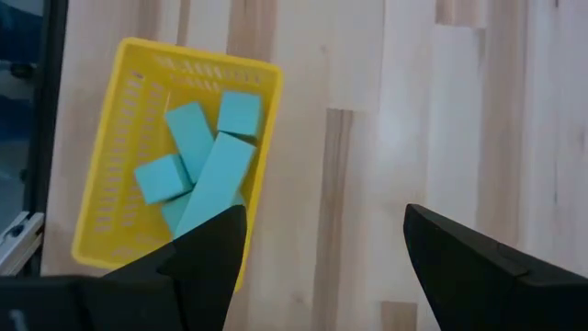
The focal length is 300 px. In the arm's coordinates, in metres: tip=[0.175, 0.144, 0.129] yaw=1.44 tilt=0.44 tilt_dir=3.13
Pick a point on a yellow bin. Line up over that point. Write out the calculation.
Yellow bin: at (168, 76)
Where the gripper would land: (320, 202)
Error right in the image: about -0.120 m
Error up in the image: about 0.098 m
Image right, in the arm's axes = (cos(yaw), sin(yaw)) = (cos(1.44), sin(1.44)) = (0.130, 0.991)
Image up, in the arm's axes = (-sin(yaw), cos(yaw)) = (-0.991, 0.130)
Move = error right * image right + error up * image up = -0.120 * (0.130, 0.991) + 0.098 * (-0.991, 0.130) = (-0.113, -0.106) m
Goal = tip + move = (0.175, 0.144) + (-0.113, -0.106) = (0.062, 0.038) m
Length of the move = sqrt((-0.113)^2 + (-0.106)^2) = 0.155 m
Lined up to begin with (within 0.02 m)? 0.155 >= 0.02, so no
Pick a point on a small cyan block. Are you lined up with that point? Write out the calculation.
Small cyan block: at (162, 176)
Where the gripper would land: (320, 202)
Error right in the image: about -0.119 m
Error up in the image: about 0.020 m
Image right, in the arm's axes = (cos(yaw), sin(yaw)) = (cos(1.44), sin(1.44)) = (0.130, 0.991)
Image up, in the arm's axes = (-sin(yaw), cos(yaw)) = (-0.991, 0.130)
Move = error right * image right + error up * image up = -0.119 * (0.130, 0.991) + 0.020 * (-0.991, 0.130) = (-0.035, -0.115) m
Goal = tip + move = (0.175, 0.144) + (-0.035, -0.115) = (0.140, 0.029) m
Length of the move = sqrt((-0.035)^2 + (-0.115)^2) = 0.120 m
Lined up (within 0.02 m)? 0.120 >= 0.02, so no
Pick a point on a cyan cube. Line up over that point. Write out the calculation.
Cyan cube: at (186, 119)
Where the gripper would land: (320, 202)
Error right in the image: about -0.109 m
Error up in the image: about 0.067 m
Image right, in the arm's axes = (cos(yaw), sin(yaw)) = (cos(1.44), sin(1.44)) = (0.130, 0.991)
Image up, in the arm's axes = (-sin(yaw), cos(yaw)) = (-0.991, 0.130)
Move = error right * image right + error up * image up = -0.109 * (0.130, 0.991) + 0.067 * (-0.991, 0.130) = (-0.081, -0.099) m
Goal = tip + move = (0.175, 0.144) + (-0.081, -0.099) = (0.094, 0.045) m
Length of the move = sqrt((-0.081)^2 + (-0.099)^2) = 0.128 m
Lined up to begin with (within 0.02 m)? 0.128 >= 0.02, so no
